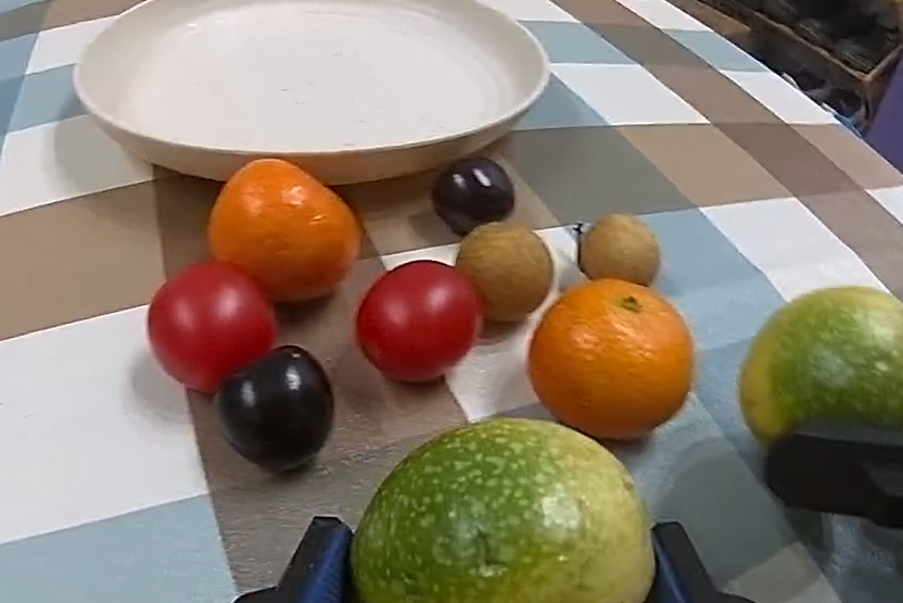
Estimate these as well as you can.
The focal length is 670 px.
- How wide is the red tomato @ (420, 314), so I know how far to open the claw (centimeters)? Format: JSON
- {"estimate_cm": 3.3}
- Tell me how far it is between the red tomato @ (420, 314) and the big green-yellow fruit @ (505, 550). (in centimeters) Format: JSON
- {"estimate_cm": 8.6}
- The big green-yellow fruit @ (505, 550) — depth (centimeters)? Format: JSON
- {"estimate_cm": 9.9}
